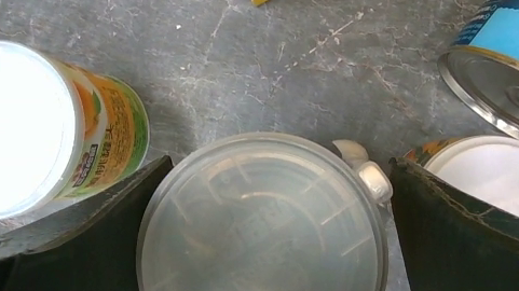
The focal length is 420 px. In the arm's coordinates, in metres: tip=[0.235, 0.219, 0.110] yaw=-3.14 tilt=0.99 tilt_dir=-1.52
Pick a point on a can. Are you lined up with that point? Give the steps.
Can: at (38, 128)
Where the gripper would land if lowered vertically: (280, 171)
Error right in the picture ~ -0.101 m
Error up in the picture ~ 0.017 m
Picture right, in the arm's axes = (cos(yaw), sin(yaw)) = (cos(-3.14), sin(-3.14)) = (-1.000, -0.002)
Picture up, in the arm's axes = (-sin(yaw), cos(yaw)) = (0.002, -1.000)
Move = error right * picture right + error up * picture up = -0.101 * (-1.000, -0.002) + 0.017 * (0.002, -1.000) = (0.101, -0.017) m
Goal = tip + move = (0.235, 0.219) + (0.101, -0.017) = (0.336, 0.202) m
Distance to move = sqrt(0.101**2 + (-0.017)**2) = 0.102 m
Lined up (within 0.02 m)? 0.102 >= 0.02, so no
